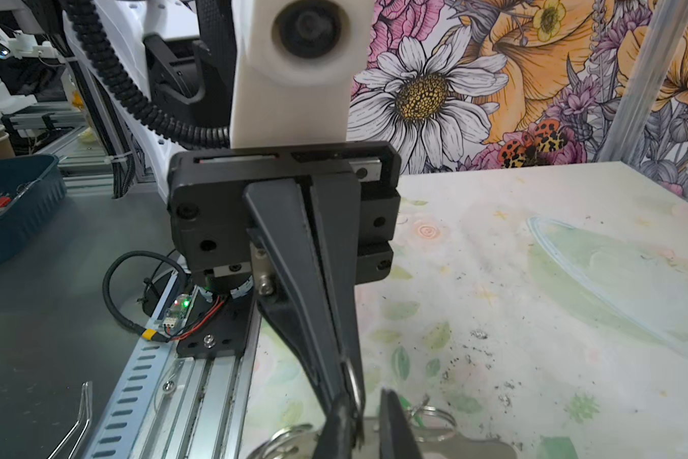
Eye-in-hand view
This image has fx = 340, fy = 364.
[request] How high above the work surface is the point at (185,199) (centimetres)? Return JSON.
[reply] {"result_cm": 25.0}
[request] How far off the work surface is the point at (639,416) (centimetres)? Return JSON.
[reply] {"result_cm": 0.0}
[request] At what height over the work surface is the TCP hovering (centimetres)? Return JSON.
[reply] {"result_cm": 22.2}
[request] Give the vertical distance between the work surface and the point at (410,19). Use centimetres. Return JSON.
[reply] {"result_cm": 25.2}
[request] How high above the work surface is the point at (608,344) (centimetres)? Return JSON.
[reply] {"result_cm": 0.0}
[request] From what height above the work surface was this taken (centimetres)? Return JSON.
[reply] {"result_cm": 31.6}
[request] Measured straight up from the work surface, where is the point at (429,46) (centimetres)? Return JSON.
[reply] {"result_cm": 21.1}
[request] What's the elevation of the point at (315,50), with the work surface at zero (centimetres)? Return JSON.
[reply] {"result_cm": 29.7}
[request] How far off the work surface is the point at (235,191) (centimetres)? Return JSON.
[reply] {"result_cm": 24.9}
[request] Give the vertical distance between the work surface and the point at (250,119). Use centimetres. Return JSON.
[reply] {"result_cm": 26.9}
